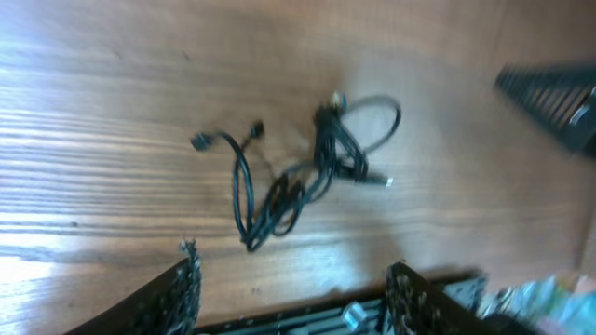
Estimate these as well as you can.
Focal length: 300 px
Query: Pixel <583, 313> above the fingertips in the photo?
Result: No.
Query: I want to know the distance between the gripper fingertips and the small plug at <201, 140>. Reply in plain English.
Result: roughly 23.9 cm
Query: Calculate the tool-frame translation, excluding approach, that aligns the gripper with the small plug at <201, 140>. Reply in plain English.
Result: Shift 9.8 cm left and 3.7 cm down.
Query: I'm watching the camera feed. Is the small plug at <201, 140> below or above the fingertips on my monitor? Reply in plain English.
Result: In the 2D image, the small plug at <201, 140> is above the fingertips.
